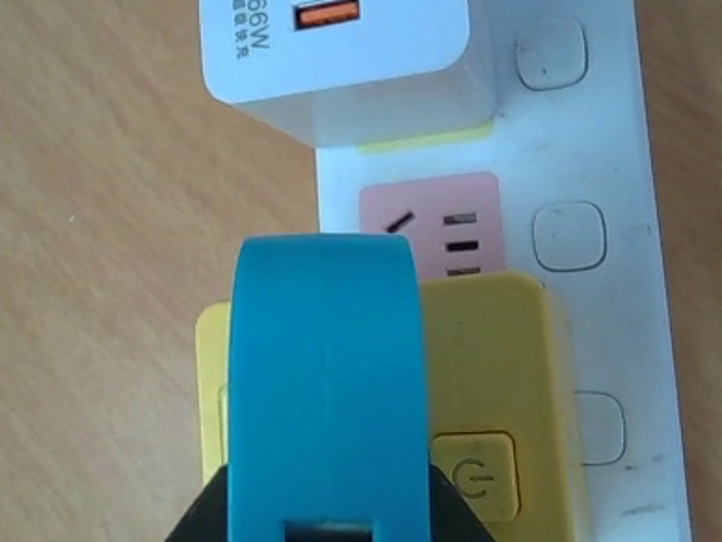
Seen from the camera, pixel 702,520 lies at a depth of 17.9 centimeters.
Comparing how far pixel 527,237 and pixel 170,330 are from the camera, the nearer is pixel 527,237.
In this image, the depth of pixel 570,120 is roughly 16.4 centimeters.
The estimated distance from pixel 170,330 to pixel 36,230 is 6.5 centimeters.
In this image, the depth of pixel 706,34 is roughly 18.4 centimeters.
